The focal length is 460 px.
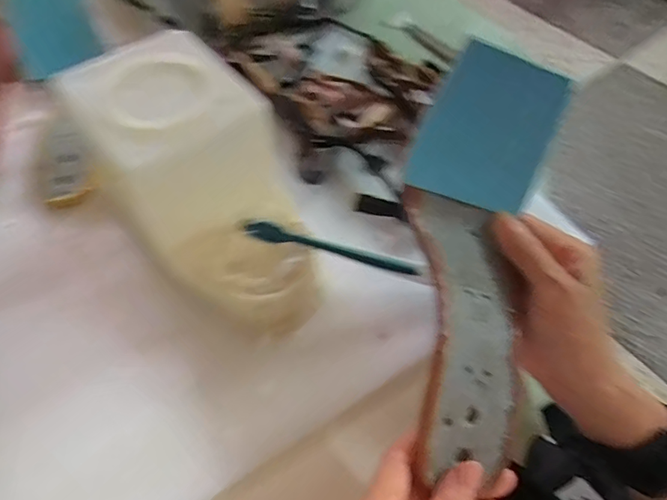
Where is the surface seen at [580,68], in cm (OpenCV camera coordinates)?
(92.2, -67.8, 172.9)

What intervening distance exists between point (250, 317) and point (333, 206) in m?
0.119

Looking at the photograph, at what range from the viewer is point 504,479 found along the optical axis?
259 millimetres

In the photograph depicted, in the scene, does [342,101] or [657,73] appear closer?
[342,101]

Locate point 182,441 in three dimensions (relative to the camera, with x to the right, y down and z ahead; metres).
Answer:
(-0.094, 0.119, 0.288)

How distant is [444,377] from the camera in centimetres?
24.6

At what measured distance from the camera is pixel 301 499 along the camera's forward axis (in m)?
0.286

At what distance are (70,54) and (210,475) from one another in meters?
0.430

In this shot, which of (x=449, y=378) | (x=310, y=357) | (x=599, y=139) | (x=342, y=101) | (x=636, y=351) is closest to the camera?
(x=449, y=378)

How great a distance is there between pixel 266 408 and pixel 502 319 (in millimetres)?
160

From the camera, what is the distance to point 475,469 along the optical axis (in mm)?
237

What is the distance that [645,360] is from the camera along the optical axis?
41.38 inches

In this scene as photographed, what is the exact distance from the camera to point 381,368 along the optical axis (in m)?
0.313

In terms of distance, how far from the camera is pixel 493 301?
0.270 m

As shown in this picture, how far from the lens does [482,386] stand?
0.252 m

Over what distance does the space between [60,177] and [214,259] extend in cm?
17.0

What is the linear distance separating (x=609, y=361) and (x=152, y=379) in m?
0.279

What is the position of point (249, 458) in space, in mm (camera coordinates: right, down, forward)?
(-53, 131, 291)

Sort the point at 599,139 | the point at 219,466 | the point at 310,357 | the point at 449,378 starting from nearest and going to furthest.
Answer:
the point at 449,378 → the point at 219,466 → the point at 310,357 → the point at 599,139

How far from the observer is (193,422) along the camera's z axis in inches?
11.58

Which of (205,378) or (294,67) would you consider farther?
(294,67)

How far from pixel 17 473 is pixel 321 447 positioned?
0.578 feet
